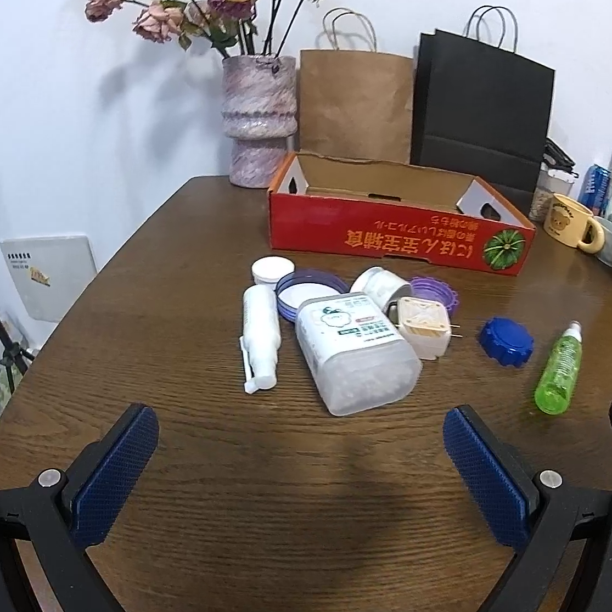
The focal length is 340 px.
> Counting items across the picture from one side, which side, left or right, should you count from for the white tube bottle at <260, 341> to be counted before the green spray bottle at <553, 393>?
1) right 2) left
2
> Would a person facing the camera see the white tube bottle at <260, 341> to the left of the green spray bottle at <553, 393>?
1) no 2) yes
1
